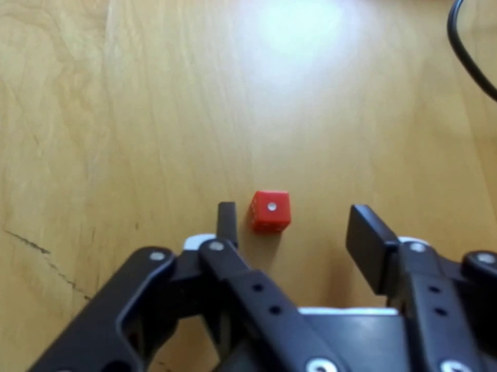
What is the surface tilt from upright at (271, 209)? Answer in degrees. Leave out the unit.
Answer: 86
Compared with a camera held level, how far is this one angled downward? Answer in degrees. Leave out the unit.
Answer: 67
